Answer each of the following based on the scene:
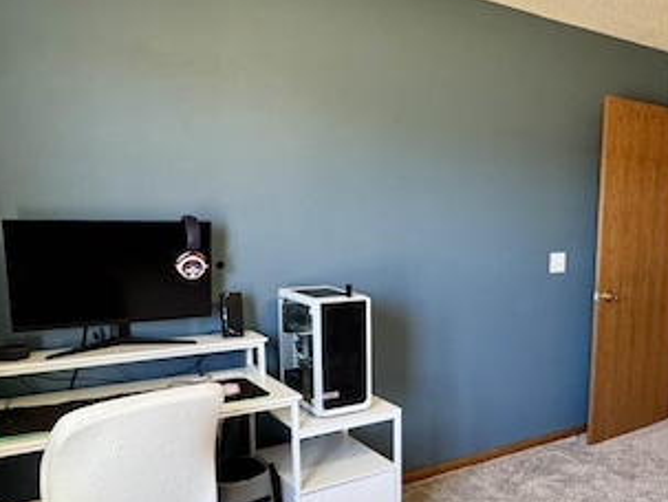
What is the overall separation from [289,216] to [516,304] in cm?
138

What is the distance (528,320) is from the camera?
339cm

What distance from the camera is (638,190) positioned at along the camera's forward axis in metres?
3.44

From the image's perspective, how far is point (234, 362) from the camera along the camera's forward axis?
273 cm

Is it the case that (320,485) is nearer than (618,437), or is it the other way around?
(320,485)

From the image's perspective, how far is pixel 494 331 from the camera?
10.8ft

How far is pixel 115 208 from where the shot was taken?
2542mm

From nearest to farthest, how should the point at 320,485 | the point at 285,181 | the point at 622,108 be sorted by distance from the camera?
the point at 320,485 → the point at 285,181 → the point at 622,108

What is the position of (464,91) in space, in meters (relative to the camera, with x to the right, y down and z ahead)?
(0.67, -0.79, 3.13)

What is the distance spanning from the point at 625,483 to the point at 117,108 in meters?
2.81

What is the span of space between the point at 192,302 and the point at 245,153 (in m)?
0.65

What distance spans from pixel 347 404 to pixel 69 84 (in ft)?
4.91

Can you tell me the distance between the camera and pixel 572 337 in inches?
140

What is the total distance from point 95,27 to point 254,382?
1.37m

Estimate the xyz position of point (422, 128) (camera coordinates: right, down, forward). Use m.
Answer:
(0.44, -0.58, 3.05)

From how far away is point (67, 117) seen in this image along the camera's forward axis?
249 cm

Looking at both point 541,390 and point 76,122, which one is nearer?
point 76,122

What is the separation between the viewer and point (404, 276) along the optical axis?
10.00 feet

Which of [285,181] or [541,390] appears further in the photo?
[541,390]

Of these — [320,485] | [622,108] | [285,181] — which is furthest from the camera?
[622,108]

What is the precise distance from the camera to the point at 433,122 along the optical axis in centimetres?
307

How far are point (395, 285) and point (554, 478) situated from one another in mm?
1314

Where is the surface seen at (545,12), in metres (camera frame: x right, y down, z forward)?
(1.12, -1.25, 3.25)
